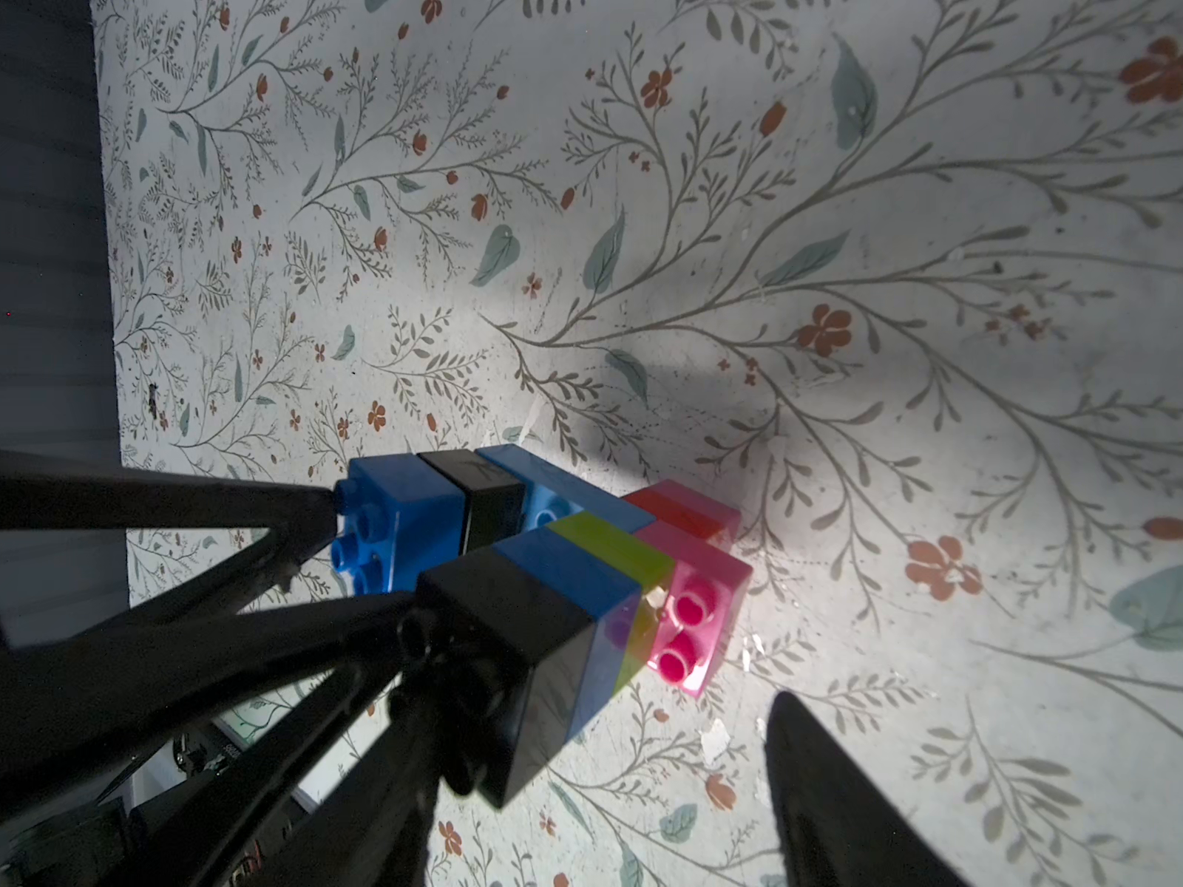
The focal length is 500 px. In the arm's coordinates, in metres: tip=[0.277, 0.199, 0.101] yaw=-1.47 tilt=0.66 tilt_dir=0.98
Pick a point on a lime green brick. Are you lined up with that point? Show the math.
Lime green brick: at (636, 559)
Where the gripper would land if lowered vertically: (693, 635)
Error right in the image ≈ -0.011 m
Error up in the image ≈ 0.020 m
Image right, in the arm's axes = (cos(yaw), sin(yaw)) = (cos(-1.47), sin(-1.47)) = (0.101, -0.995)
Image up, in the arm's axes = (-sin(yaw), cos(yaw)) = (0.995, 0.101)
Move = error right × image right + error up × image up = -0.011 × (0.101, -0.995) + 0.020 × (0.995, 0.101) = (0.019, 0.013) m
Target = tip + move = (0.277, 0.199) + (0.019, 0.013) = (0.296, 0.212) m
Length of the move = √(0.019² + 0.013²) = 0.023 m
Lined up (within 0.02 m)? 0.023 ≥ 0.02, so no
